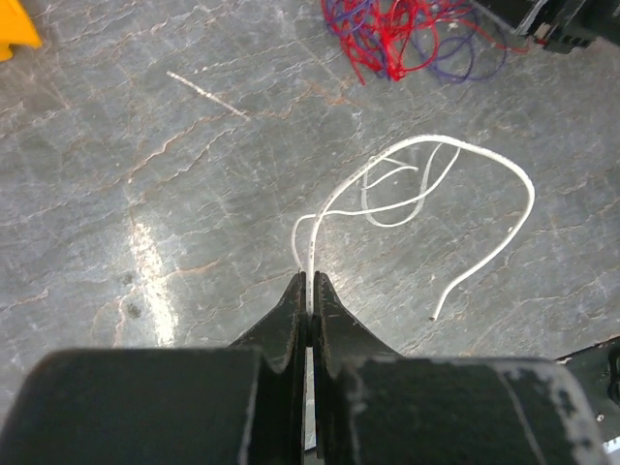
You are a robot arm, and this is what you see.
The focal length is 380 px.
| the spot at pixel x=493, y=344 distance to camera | 38.1 centimeters |
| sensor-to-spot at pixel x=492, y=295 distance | 37.6 centimeters |
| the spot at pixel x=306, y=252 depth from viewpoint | 32.3 centimeters |
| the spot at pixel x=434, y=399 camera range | 3.1 centimeters |
